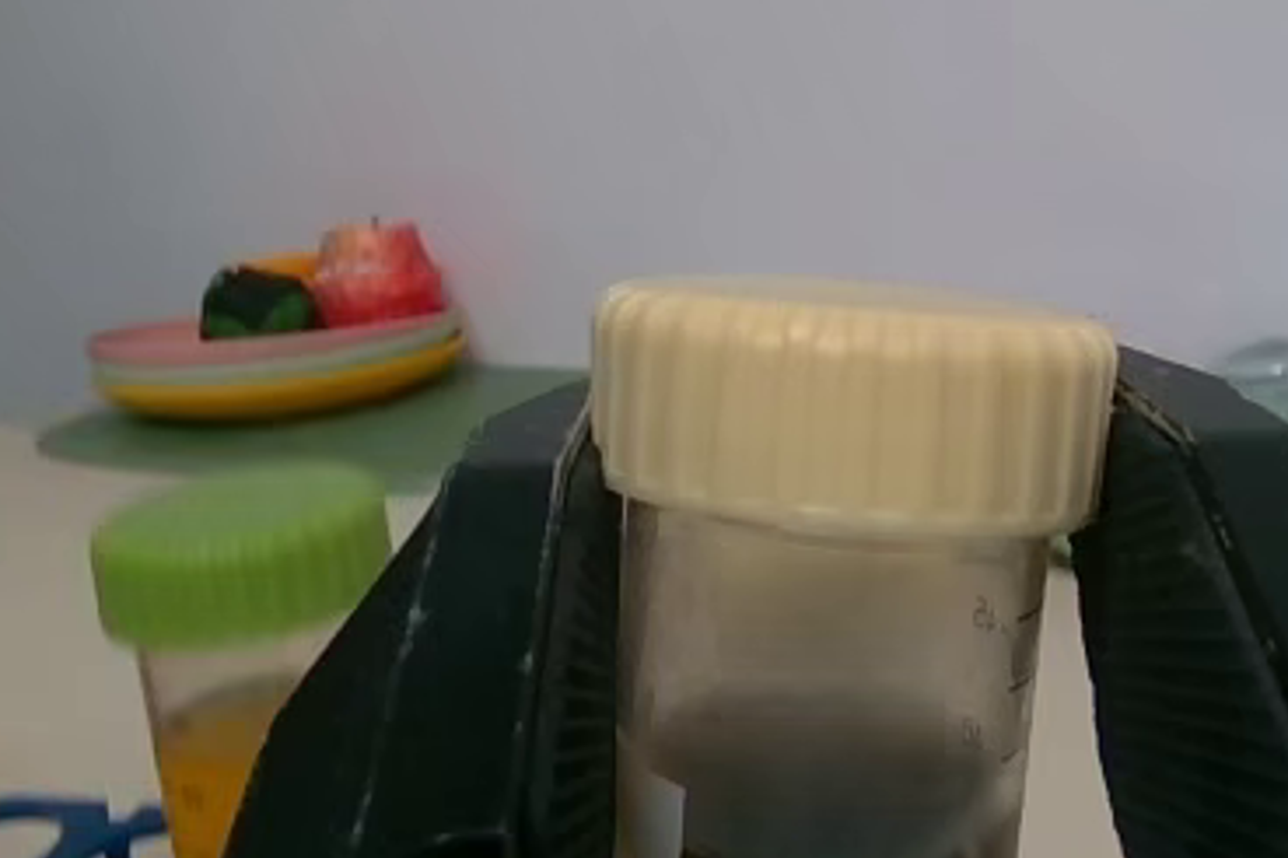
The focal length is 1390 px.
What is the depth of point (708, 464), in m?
0.078
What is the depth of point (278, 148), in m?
0.832
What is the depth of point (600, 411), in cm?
8.4
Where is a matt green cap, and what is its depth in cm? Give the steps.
Position in the image: (257, 555)
Edges: (97, 577), (385, 536)
Span in pixels = √((385 - 97)² + (577 - 536)²) = 291 px
Physical span ≈ 3.4 cm
Distance from the camera = focal length × physical span / span in pixels = 1390 × 3.4 / 291 = 16.2 cm
